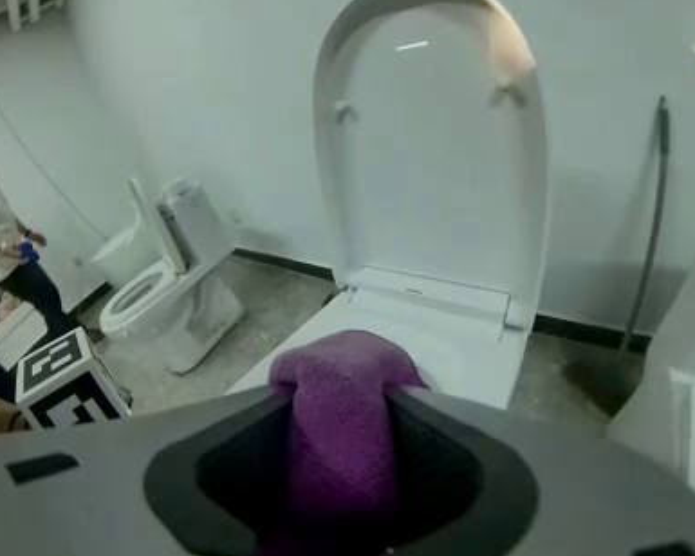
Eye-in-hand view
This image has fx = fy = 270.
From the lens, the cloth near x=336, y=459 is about 0.082 m away.
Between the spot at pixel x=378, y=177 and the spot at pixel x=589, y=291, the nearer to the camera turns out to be the spot at pixel x=378, y=177.
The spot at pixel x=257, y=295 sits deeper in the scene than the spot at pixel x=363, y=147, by 1.069 m.
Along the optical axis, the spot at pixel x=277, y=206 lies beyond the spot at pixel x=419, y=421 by 1.195 m.
